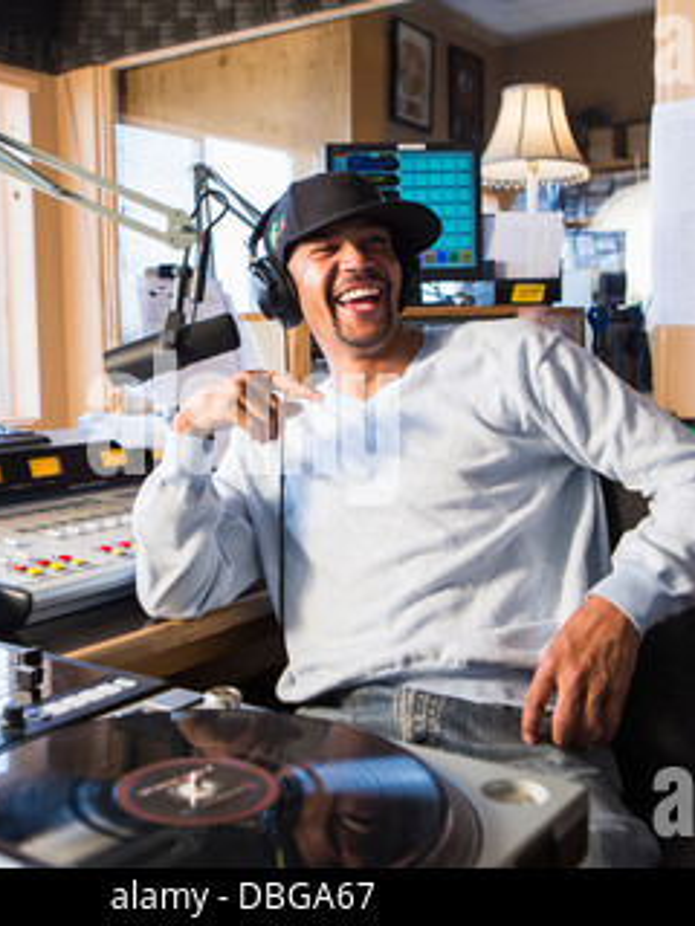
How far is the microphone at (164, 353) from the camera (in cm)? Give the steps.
Edge pixels: (104, 372), (238, 327)
Real size across the line of sight ≈ 19.6 cm
Apparent size = √((238 − 104)² + (372 − 327)²) = 141 px
Focal length ≈ 1070 px
Distance from the camera = focal length × real size / apparent size = 1070 × 19.6 / 141 = 148.7 cm
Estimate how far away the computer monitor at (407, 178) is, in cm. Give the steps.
Edge pixels: (324, 166), (480, 166)
Real size across the line of sight ≈ 31.5 cm
Apparent size = 480 − 324 = 156 px
Distance from the camera = focal length × real size / apparent size = 1070 × 31.5 / 156 = 216.1 cm
